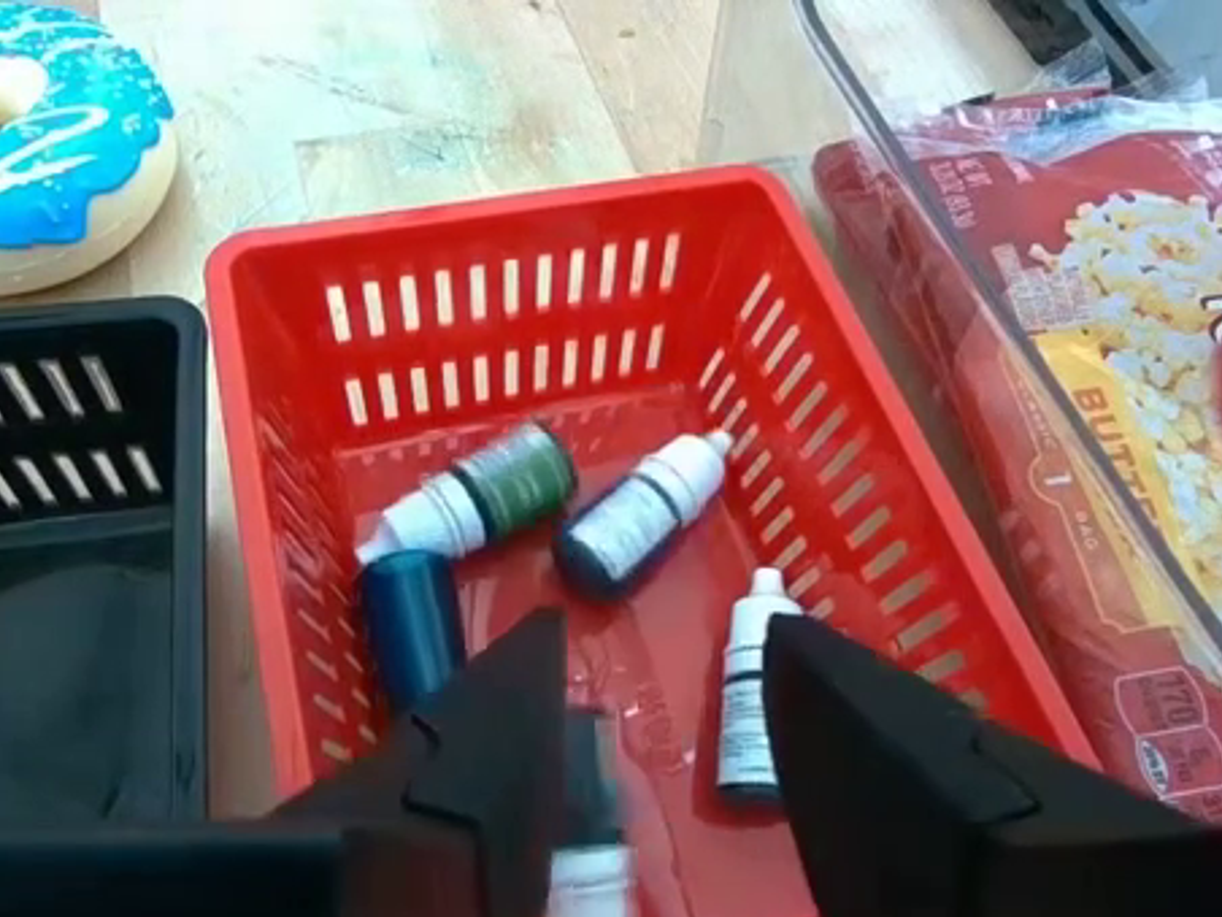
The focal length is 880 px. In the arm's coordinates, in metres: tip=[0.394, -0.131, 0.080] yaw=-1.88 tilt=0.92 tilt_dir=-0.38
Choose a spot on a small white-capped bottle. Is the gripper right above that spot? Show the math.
Small white-capped bottle: pixel (588, 853)
Going straight down, the gripper lands at: (598, 774)
Error right in the picture ≈ -0.002 m
Error up in the picture ≈ -0.015 m
Picture right, in the arm's axes = (cos(yaw), sin(yaw)) = (cos(-1.88), sin(-1.88)) = (-0.304, -0.953)
Picture up, in the arm's axes = (-sin(yaw), cos(yaw)) = (0.953, -0.304)
Move = error right * picture right + error up * picture up = -0.002 * (-0.304, -0.953) + (-0.015) * (0.953, -0.304) = (-0.014, 0.006) m
New position = tip + move = (0.394, -0.131) + (-0.014, 0.006) = (0.380, -0.125) m
Distance to move = sqrt((-0.014)^2 + 0.006^2) = 0.015 m
Lined up (within 0.02 m)? 0.015 < 0.02, so yes
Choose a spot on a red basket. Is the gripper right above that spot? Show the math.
Red basket: pixel (493, 258)
Going straight down, the gripper lands at: (598, 774)
Error right in the picture ≈ -0.026 m
Error up in the picture ≈ 0.090 m
Picture right, in the arm's axes = (cos(yaw), sin(yaw)) = (cos(-1.88), sin(-1.88)) = (-0.304, -0.953)
Picture up, in the arm's axes = (-sin(yaw), cos(yaw)) = (0.953, -0.304)
Move = error right * picture right + error up * picture up = -0.026 * (-0.304, -0.953) + 0.090 * (0.953, -0.304) = (0.094, -0.003) m
New position = tip + move = (0.394, -0.131) + (0.094, -0.003) = (0.488, -0.134) m
Distance to move = sqrt(0.094^2 + (-0.003)^2) = 0.094 m
Lined up (within 0.02 m)? 0.094 >= 0.02, so no
